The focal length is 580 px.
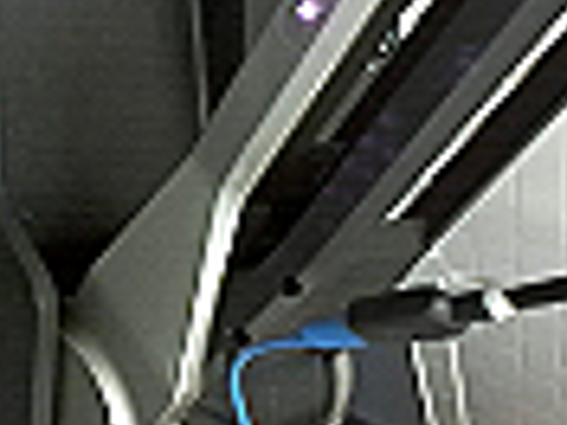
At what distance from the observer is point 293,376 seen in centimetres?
31.4

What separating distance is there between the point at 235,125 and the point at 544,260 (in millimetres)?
1117

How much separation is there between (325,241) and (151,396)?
9.8cm

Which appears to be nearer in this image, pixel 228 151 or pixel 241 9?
pixel 228 151

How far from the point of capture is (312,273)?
227 mm

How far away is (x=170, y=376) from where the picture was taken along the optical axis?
23.3 cm

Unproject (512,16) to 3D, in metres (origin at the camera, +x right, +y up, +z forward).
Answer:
(0.063, 0.055, 0.185)

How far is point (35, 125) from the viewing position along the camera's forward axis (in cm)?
32.3

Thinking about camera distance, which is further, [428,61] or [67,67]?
[67,67]

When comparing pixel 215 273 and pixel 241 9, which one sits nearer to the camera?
pixel 215 273

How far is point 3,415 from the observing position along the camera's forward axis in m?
0.251

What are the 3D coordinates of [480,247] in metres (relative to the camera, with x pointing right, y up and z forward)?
(0.395, -0.077, 1.286)

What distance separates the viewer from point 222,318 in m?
0.237

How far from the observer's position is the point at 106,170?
0.369 m

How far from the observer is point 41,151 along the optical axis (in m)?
0.327

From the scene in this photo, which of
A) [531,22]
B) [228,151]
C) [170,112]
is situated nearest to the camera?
[531,22]

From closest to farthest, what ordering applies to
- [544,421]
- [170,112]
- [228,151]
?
[228,151], [170,112], [544,421]

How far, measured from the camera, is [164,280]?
239 mm

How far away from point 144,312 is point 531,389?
148.5 cm

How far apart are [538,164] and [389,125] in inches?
37.72

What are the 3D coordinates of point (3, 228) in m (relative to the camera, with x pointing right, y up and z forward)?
(-0.129, -0.007, 0.250)

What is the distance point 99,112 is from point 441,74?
0.771 feet

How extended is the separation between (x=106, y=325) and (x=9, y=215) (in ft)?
0.228
